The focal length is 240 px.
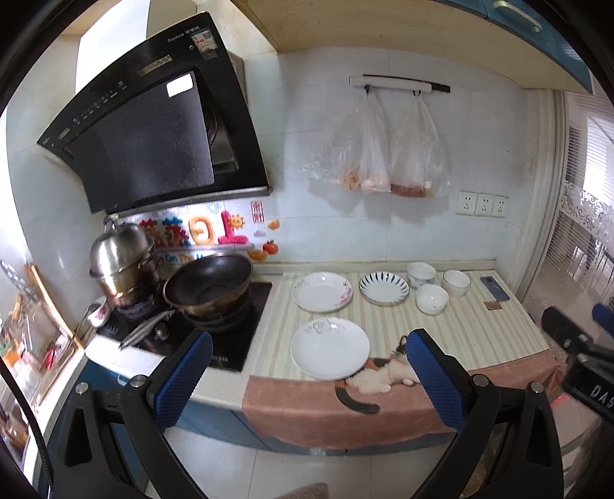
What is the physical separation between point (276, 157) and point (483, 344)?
88.2 cm

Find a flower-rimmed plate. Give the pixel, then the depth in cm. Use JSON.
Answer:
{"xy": [321, 292], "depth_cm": 82.6}

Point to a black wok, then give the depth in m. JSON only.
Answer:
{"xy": [209, 282], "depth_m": 0.775}

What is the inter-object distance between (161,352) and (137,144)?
637 millimetres

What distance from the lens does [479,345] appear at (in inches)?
21.09

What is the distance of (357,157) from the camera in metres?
0.621

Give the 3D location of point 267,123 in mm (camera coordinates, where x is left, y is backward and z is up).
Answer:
(130, -644, 431)

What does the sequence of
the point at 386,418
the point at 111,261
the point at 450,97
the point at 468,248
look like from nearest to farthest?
the point at 386,418
the point at 450,97
the point at 111,261
the point at 468,248

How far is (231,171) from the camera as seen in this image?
0.652 meters

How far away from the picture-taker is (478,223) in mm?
745

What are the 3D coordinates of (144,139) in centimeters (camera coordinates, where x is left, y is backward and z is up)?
(45.5, -46.6, 33.4)

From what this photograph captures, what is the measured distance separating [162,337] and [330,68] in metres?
1.003

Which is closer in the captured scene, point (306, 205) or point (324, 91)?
point (324, 91)

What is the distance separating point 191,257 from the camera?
963 millimetres

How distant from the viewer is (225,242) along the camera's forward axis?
0.902 m

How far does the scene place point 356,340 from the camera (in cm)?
61.5

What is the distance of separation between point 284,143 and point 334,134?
173mm

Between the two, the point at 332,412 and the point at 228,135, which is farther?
the point at 228,135

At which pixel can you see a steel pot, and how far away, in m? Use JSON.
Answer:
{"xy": [123, 261], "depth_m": 0.622}

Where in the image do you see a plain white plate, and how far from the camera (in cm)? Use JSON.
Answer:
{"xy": [329, 348], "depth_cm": 61.5}

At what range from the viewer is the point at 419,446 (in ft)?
2.496

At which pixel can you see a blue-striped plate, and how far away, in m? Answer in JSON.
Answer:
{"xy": [384, 287], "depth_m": 0.820}
